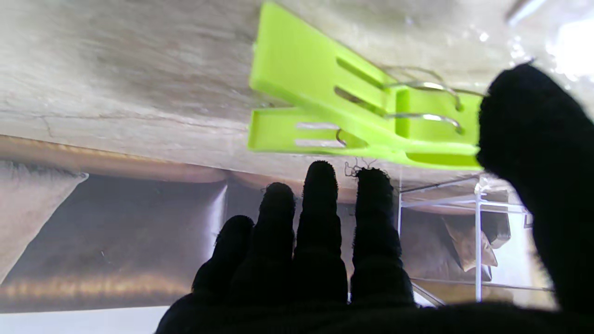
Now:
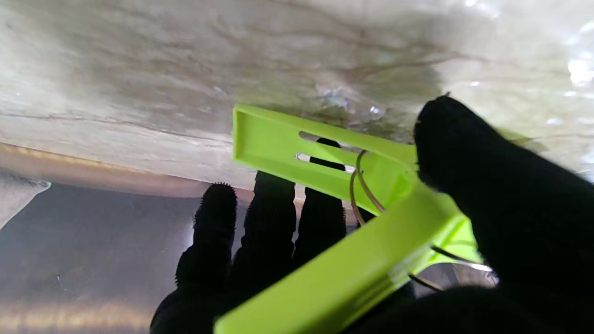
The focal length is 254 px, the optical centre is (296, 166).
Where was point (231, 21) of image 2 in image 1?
[244, 53]
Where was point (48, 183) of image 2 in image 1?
[86, 175]
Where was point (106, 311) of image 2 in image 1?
[143, 279]
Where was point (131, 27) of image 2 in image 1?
[181, 57]
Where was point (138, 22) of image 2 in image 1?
[187, 54]
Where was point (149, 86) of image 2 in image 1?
[185, 91]
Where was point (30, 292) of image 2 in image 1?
[80, 265]
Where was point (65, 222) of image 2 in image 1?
[103, 207]
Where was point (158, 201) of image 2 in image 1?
[179, 186]
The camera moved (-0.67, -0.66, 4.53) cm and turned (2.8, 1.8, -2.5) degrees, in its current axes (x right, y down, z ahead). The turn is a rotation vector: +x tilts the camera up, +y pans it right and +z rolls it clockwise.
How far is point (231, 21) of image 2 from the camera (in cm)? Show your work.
In image 1: (244, 53)
Lens distortion: small
Without the rotation = (244, 53) rotated by (-2.8, -1.8, 2.5) degrees = (241, 65)
Disparity in y = 65 − 21 = 44 px
Pixels from centre = 65 − 166 = -101 px
Depth = (focal length × move down − pixels from centre × move ahead) ÷ disparity = (254 × (-0.66) − (-101) × 4.53) ÷ 44 = (-167.64 − (-457.53)) ÷ 44 = 289.89 ÷ 44 = 6.6 cm
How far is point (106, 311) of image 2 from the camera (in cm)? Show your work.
In image 1: (143, 279)
Lens distortion: small
Without the rotation = (143, 279) rotated by (-2.8, -1.8, 2.5) degrees = (123, 289)
Disparity in y = 289 − 311 = -22 px
Pixels from centre = 289 − 166 = 123 px
Depth = (focal length × move down − pixels from centre × move ahead) ÷ disparity = (254 × (-0.66) − 123 × 4.53) ÷ (-22) = (-167.64 − 557.19) ÷ (-22) = -724.83 ÷ (-22) = 32.9 cm
